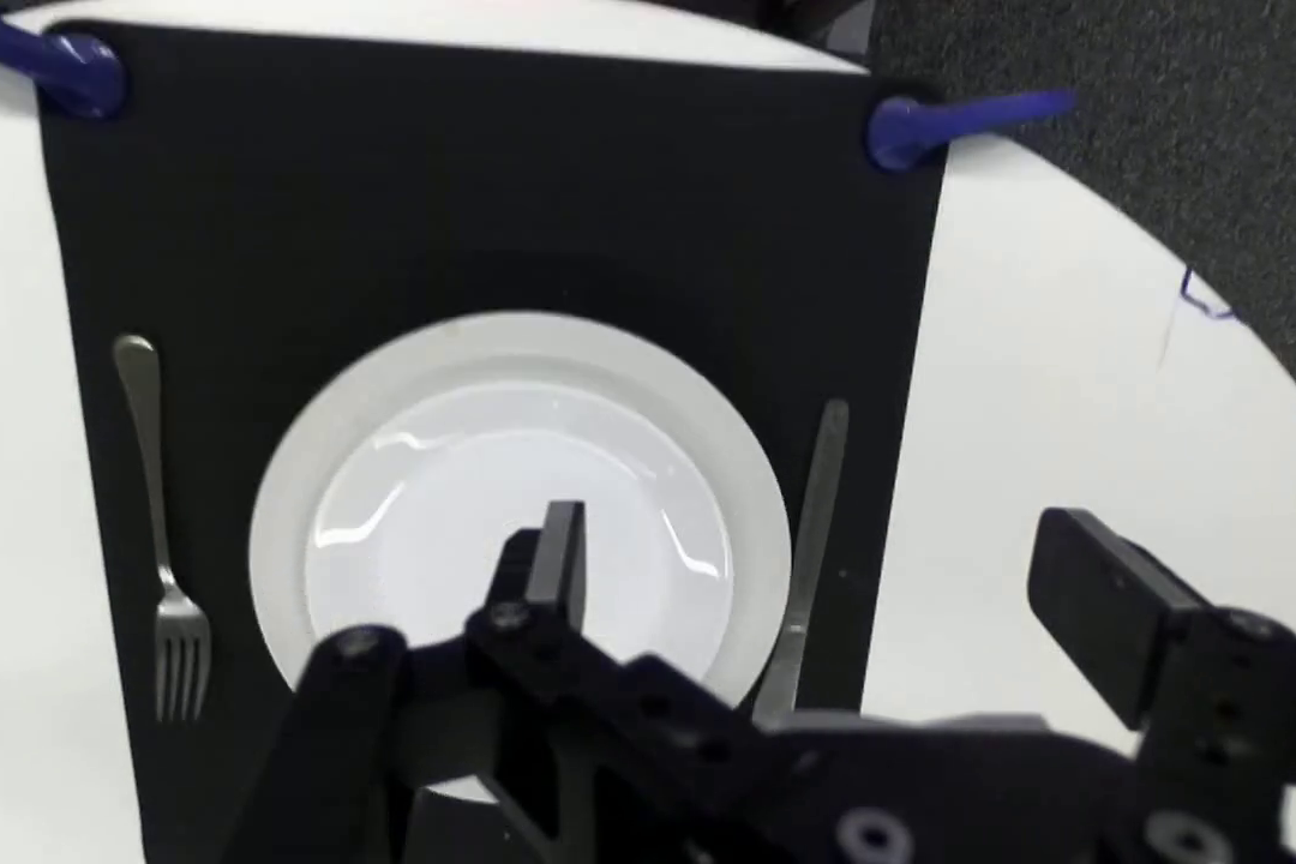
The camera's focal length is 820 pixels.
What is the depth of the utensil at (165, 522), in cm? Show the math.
Real span ≈ 19.2 cm
Edges: (143, 337), (189, 720)
Span in pixels = √((189 − 143)² + (720 − 337)²) = 386 px
Depth = focal length × real span / span in pixels = 820 × 19.2 / 386 = 40.8 cm
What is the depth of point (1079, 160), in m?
1.103
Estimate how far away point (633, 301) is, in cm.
36.7
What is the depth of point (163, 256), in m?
0.351
